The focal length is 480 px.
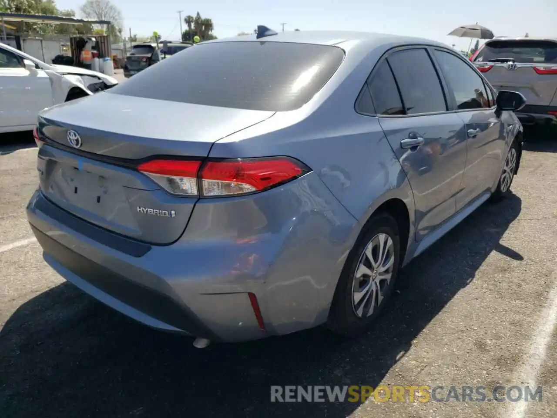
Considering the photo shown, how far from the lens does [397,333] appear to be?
2748 millimetres

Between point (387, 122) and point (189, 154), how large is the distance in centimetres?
120

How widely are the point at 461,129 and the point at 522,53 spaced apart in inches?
230

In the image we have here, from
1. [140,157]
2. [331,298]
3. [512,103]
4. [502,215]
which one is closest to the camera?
[140,157]

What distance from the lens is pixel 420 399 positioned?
7.39 ft

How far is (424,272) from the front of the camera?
3.51 meters

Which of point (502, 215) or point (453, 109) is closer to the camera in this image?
point (453, 109)

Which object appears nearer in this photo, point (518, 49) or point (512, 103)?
point (512, 103)

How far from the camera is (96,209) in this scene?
217cm

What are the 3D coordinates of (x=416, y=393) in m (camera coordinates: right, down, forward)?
(0.66, 0.89, 2.29)

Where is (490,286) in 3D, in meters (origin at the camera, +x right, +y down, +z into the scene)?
(1.47, 0.54, 3.31)

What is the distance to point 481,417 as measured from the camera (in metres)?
2.16

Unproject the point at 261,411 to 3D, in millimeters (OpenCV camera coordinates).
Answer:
(-78, 913, 2150)

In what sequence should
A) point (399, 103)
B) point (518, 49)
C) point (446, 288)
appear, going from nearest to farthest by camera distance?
point (399, 103), point (446, 288), point (518, 49)

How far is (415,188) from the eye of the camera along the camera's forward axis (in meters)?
2.75

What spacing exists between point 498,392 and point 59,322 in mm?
2382

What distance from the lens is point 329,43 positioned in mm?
2691

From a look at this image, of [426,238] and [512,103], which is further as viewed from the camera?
[512,103]

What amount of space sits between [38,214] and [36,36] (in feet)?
85.3

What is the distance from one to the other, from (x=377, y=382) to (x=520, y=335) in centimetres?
102

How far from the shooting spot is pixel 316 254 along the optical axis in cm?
206

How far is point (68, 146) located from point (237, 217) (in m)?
0.95

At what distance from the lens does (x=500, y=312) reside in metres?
3.00
